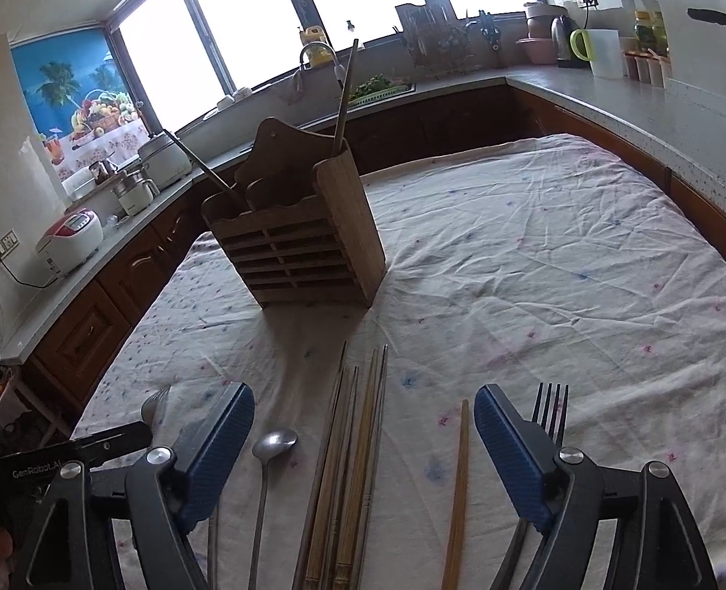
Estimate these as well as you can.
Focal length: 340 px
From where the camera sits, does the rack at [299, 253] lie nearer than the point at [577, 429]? No
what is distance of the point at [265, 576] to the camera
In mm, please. 149 mm
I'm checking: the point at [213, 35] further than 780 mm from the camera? Yes
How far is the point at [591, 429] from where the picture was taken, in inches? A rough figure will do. 6 in
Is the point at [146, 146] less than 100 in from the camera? Yes
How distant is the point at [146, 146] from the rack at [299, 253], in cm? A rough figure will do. 184 cm
